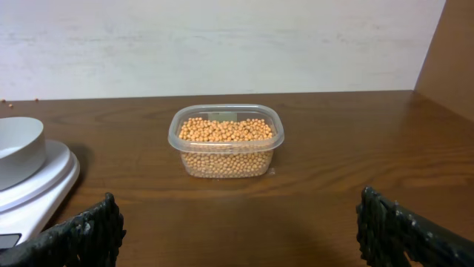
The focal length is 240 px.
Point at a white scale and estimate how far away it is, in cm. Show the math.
Pixel: (30, 199)
Opposite edges: (18, 183), (52, 214)
Span in pixels = √((52 − 18)² + (214 − 183)²) = 46 px
Actual span ≈ 5.5 cm
Depth = focal length × actual span ÷ span in pixels = 240 × 5.5 ÷ 46 = 28.7 cm
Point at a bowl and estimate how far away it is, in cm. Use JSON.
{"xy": [22, 136], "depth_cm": 33.1}
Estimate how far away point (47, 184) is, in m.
0.29
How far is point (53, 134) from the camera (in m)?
0.47
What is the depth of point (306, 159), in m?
0.39
